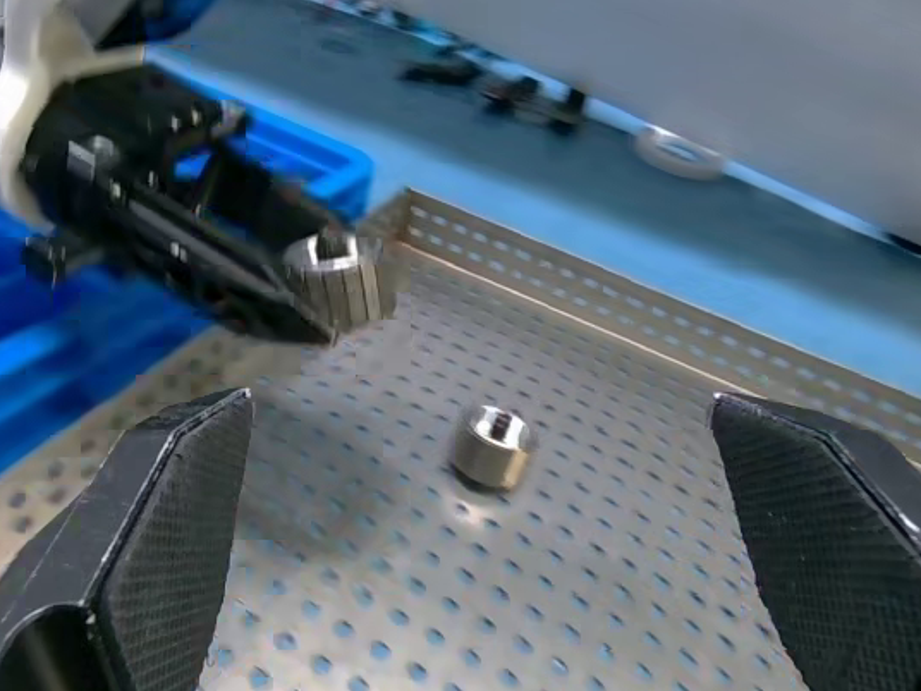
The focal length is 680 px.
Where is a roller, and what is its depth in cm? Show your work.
Position in the image: (492, 446)
Edge pixels: (477, 484), (505, 409)
Apparent size = sqrt((505 - 477)^2 + (484 - 409)^2) = 80 px
True size: about 3.6 cm
Depth = focal length * true size / apparent size = 680 * 3.6 / 80 = 30.6 cm
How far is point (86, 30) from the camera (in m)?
0.19
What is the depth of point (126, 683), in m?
0.06
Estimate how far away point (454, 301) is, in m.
0.42
